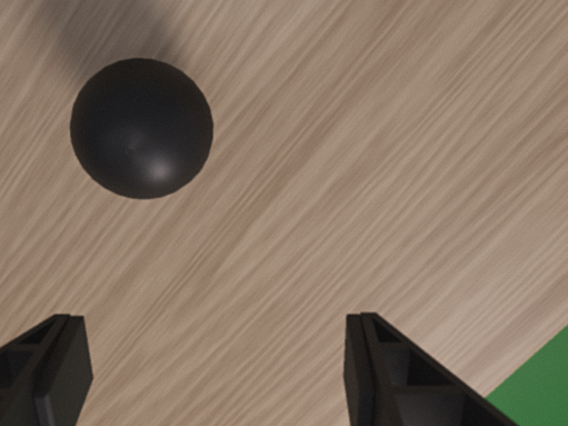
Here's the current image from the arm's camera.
depth reading for the ball at pixel column 141, row 128 (mm) ... 163
the spot at column 162, row 404 depth value (mm) ... 247
distance camera to the spot at column 265, row 418 (mm) ... 251
the ball at pixel column 141, row 128 ↔ the spot at column 136, row 154 distance (mm) ... 7
